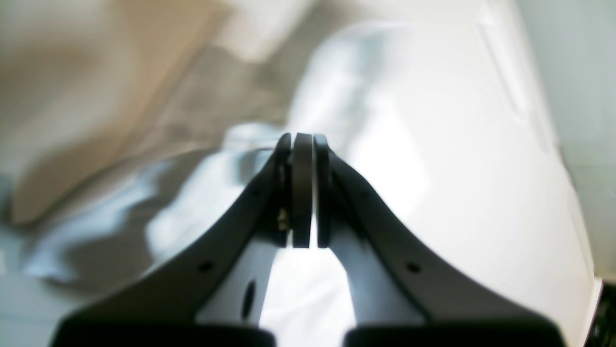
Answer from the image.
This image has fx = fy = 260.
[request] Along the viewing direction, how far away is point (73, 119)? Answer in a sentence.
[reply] Point (73, 119) sits about 16.5 cm away.
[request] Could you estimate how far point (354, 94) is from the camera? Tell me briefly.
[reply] Maybe 29.3 cm.
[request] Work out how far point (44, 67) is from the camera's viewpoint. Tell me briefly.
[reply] Looks like 15.7 cm.
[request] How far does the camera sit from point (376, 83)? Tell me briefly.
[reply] 31.1 cm from the camera.
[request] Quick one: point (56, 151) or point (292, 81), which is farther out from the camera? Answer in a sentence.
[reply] Point (292, 81) is the farther one.
